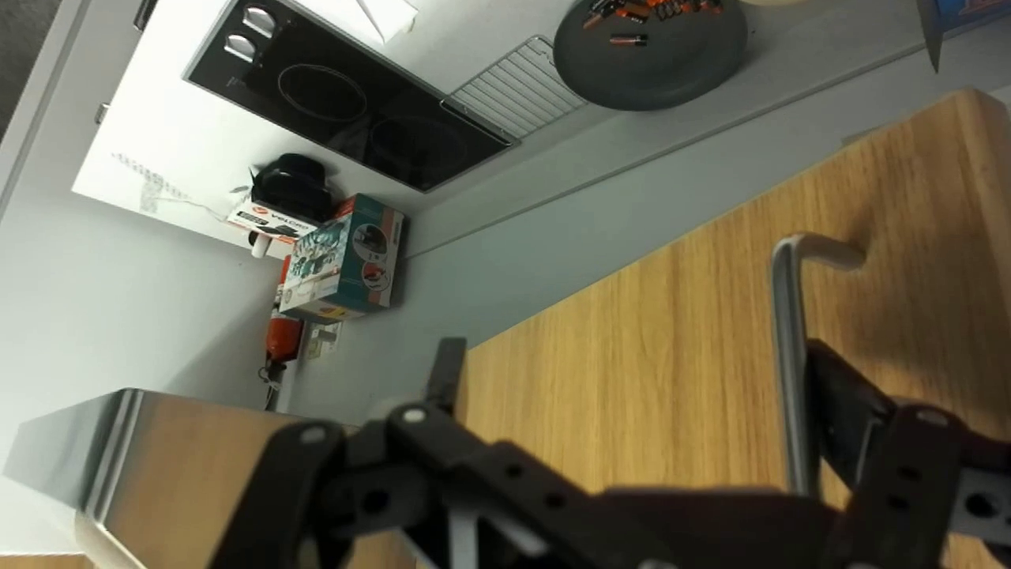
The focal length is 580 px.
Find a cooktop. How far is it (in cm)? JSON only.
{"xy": [347, 95], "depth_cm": 97.1}
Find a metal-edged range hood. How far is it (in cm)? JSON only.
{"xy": [102, 458], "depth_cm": 36.8}
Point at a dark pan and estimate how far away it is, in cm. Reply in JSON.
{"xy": [651, 57], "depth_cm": 82.0}
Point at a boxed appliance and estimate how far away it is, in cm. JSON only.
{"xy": [344, 261], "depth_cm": 124.8}
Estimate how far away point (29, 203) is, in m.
1.411
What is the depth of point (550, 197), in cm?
106.2
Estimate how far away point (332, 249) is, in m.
1.290
